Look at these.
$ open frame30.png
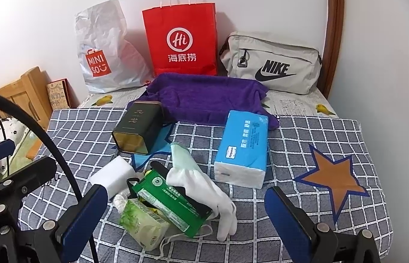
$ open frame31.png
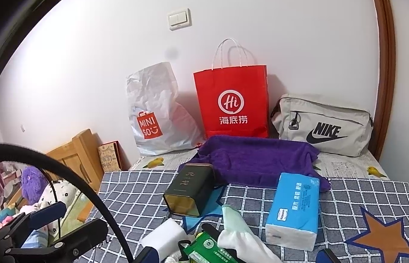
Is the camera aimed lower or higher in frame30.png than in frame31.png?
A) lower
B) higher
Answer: A) lower
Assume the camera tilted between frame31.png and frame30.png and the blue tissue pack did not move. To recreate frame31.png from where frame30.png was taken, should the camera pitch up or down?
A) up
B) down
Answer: A) up
